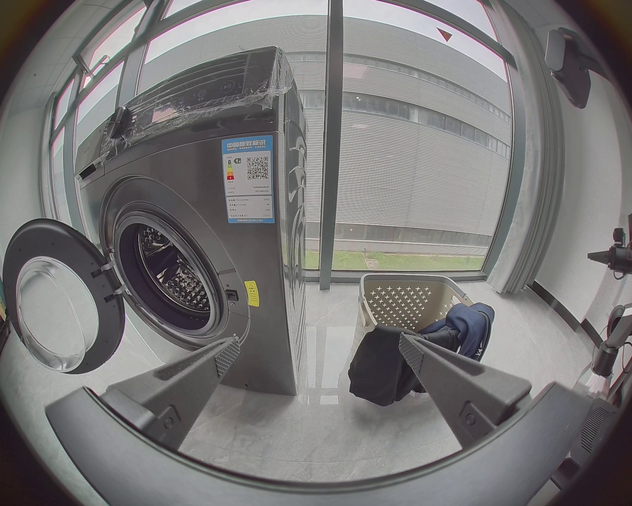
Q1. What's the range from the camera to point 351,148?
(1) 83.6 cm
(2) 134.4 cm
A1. 1

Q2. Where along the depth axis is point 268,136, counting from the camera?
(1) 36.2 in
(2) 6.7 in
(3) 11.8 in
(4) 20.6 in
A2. 2

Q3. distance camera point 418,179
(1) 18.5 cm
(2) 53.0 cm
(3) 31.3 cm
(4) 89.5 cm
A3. 4

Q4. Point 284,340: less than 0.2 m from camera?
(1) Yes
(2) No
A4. 2

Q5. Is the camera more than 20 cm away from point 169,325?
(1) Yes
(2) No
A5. 1

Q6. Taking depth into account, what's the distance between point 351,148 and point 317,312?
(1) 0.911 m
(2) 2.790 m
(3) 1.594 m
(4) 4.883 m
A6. 1

